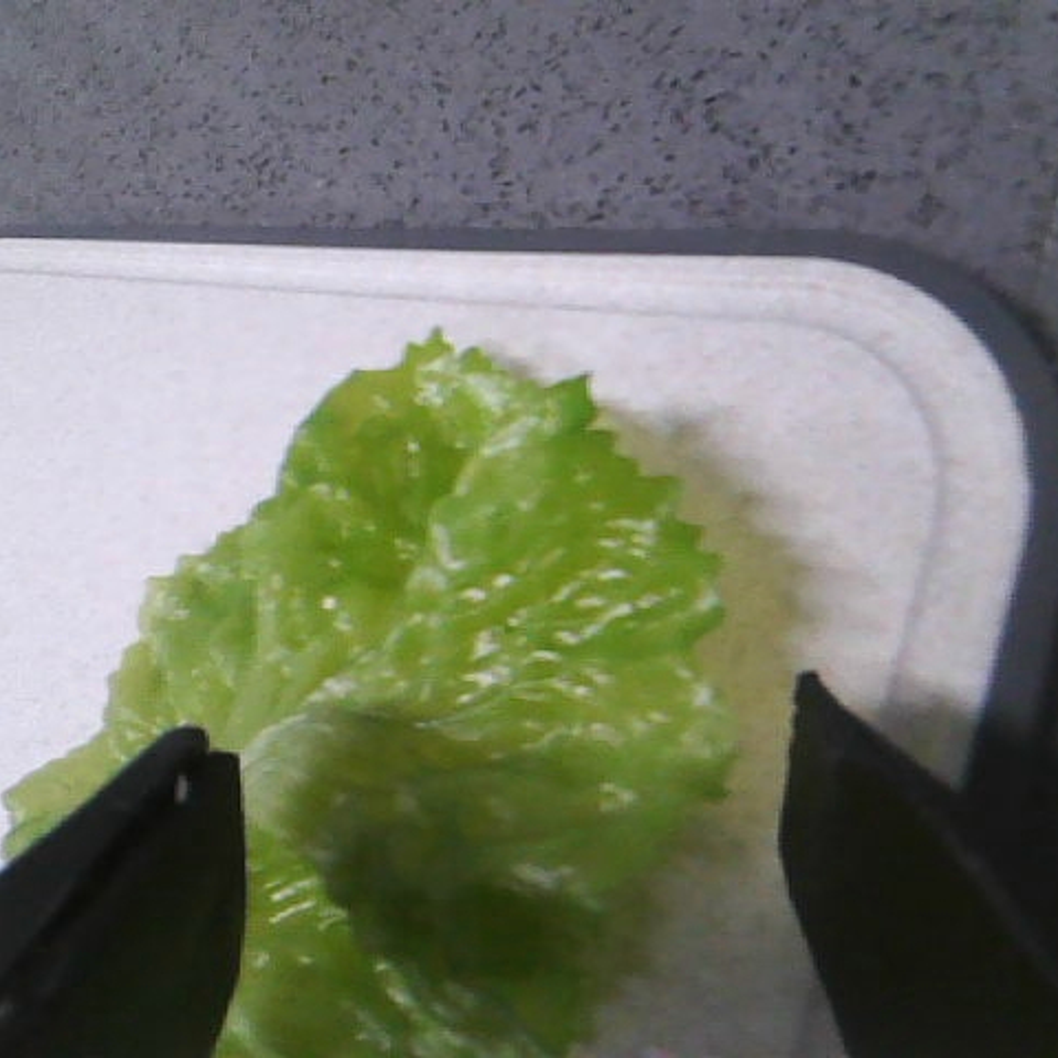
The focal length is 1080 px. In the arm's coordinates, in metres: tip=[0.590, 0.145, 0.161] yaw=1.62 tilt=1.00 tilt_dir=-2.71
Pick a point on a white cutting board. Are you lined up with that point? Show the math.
White cutting board: at (87, 406)
Where the gripper would land if lowered vertically: (574, 829)
Offset right in the image ≈ -0.125 m
Offset up in the image ≈ 0.115 m
Image right, in the arm's axes = (cos(yaw), sin(yaw)) = (cos(1.62), sin(1.62)) = (-0.049, 0.999)
Image up, in the arm's axes = (-sin(yaw), cos(yaw)) = (-0.999, -0.049)
Move = offset right · image right + offset up · image up = -0.125 · (-0.049, 0.999) + 0.115 · (-0.999, -0.049) = (-0.109, -0.131) m
Target = tip + move = (0.590, 0.145) + (-0.109, -0.131) = (0.481, 0.014) m
Distance to move = √((-0.109)² + (-0.131)²) = 0.170 m
Lined up (within 0.02 m)? 0.170 ≥ 0.02, so no
